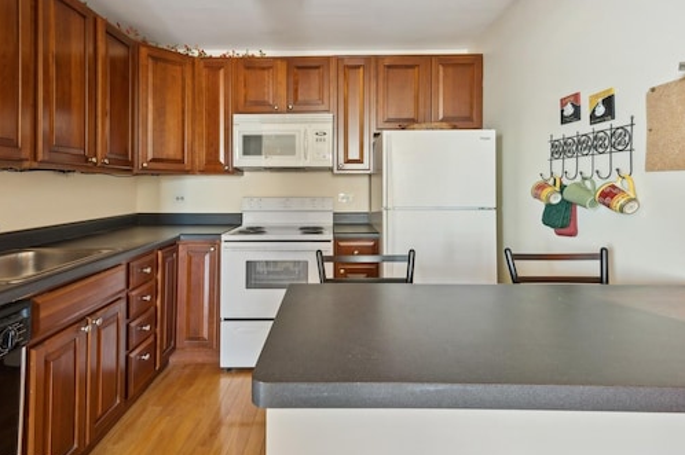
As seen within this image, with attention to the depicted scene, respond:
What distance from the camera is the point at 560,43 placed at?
1.84 m

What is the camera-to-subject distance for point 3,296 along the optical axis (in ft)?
3.60

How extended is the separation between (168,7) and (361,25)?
1.27 m

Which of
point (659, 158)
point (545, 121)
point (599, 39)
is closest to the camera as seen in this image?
point (659, 158)

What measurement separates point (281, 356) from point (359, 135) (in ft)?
7.60

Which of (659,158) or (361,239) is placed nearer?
(659,158)

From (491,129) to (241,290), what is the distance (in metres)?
1.99

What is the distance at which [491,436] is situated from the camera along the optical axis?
0.69m

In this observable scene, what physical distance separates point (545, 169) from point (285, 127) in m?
1.73

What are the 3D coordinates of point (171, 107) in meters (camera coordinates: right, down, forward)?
(-1.27, -0.89, 2.58)

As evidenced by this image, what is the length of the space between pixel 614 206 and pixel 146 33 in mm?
3073

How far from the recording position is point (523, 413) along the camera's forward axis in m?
0.69

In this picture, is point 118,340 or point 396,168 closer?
point 118,340

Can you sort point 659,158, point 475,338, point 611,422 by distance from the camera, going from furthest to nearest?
point 659,158 → point 475,338 → point 611,422

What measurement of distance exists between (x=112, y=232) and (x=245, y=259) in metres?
0.98

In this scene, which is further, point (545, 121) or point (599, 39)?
point (545, 121)

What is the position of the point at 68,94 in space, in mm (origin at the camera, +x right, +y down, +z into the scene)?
(-1393, -679, 1740)

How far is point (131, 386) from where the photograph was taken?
197 centimetres

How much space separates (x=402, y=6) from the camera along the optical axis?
7.26ft

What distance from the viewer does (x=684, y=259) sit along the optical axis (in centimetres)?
130

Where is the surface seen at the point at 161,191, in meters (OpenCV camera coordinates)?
(-1.59, -0.32, 3.10)

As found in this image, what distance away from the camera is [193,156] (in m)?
2.72

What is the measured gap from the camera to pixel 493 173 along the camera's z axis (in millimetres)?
2312
